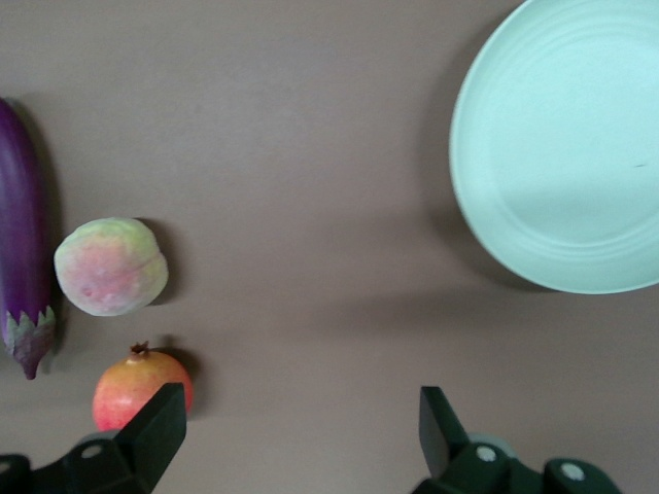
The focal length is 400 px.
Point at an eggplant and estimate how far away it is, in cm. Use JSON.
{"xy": [24, 227], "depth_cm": 32.0}
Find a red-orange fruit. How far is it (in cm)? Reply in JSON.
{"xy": [124, 389], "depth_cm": 31.2}
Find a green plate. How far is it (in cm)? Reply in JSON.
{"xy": [576, 154], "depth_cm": 30.1}
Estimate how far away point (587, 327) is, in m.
0.335
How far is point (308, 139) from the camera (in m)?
0.319
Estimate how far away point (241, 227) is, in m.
0.339
